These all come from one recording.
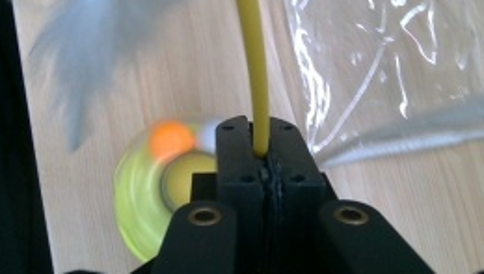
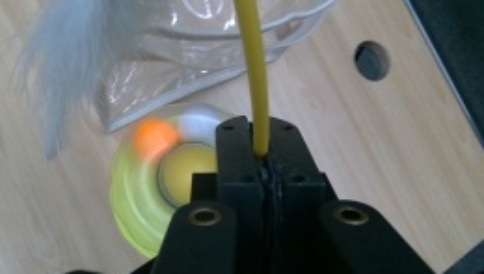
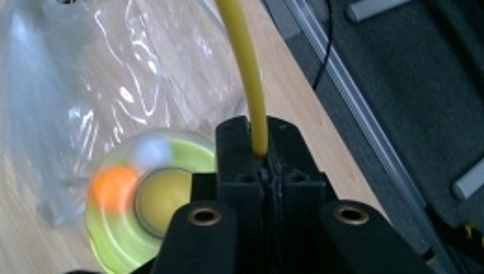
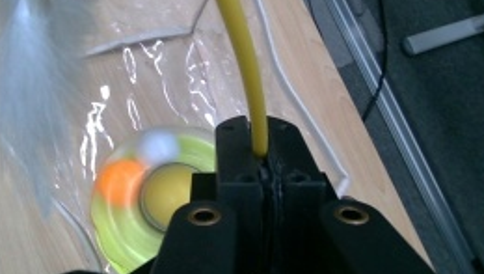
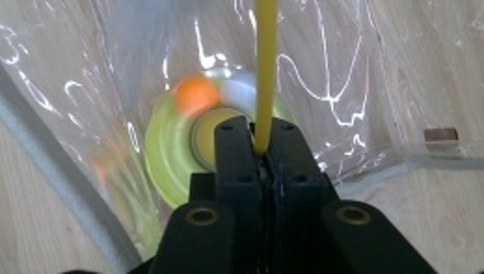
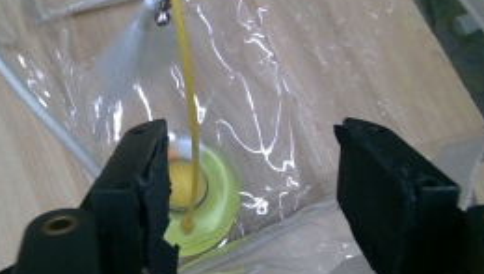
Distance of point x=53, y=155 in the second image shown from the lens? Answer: About 0.361 m from the camera.
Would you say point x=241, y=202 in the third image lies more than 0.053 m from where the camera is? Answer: Yep
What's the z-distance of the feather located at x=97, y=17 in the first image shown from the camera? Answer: That's 0.318 m.
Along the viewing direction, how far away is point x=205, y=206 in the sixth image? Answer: 0.319 m from the camera.
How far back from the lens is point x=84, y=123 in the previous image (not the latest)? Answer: Point x=84, y=123 in the previous image (not the latest) sits about 0.261 m away.
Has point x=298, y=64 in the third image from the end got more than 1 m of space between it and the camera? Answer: Nope
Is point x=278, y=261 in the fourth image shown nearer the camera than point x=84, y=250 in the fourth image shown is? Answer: Yep
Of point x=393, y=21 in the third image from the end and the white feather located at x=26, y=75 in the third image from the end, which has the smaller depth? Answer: The white feather located at x=26, y=75 in the third image from the end is nearer the lens.
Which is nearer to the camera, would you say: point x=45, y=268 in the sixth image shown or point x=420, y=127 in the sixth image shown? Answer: Point x=45, y=268 in the sixth image shown is closer.
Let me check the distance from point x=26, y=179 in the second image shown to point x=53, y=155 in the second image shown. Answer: That's roughly 0.030 m.
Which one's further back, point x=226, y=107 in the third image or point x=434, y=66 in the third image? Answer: It's point x=434, y=66 in the third image.
